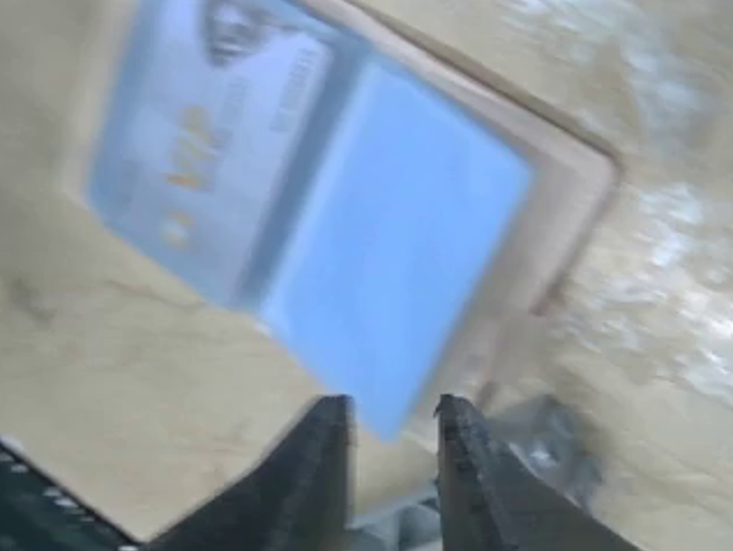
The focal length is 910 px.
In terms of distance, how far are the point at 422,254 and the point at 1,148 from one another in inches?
6.66

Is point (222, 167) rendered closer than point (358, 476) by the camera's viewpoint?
Yes

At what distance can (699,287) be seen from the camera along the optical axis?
8.98 inches

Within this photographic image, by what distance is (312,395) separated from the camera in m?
0.294

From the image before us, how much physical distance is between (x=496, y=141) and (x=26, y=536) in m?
0.272

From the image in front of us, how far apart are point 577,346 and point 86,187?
162 mm

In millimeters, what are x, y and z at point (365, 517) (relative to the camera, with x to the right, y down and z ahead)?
(0, 74, 276)

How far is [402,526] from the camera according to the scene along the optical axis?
0.884 ft

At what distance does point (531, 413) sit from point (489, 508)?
0.159m

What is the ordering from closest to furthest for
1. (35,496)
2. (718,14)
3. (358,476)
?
(718,14) → (358,476) → (35,496)

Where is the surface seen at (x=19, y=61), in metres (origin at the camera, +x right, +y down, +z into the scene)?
(-0.115, -0.071, 0.306)

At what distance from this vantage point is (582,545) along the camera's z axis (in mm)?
82

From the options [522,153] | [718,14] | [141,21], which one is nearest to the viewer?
[718,14]

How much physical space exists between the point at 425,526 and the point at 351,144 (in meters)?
0.114

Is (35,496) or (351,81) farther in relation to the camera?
(35,496)

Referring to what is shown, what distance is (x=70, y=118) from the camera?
0.995ft

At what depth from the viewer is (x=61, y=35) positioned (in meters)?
0.295

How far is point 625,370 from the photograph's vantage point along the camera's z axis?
0.244m

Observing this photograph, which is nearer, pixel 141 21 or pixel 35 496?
pixel 141 21

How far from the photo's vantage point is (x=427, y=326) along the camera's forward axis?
240mm

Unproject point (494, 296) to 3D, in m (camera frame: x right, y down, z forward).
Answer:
(0.036, 0.006, 0.255)

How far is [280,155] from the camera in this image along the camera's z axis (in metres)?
0.256

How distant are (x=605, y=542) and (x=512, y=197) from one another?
14.4 centimetres
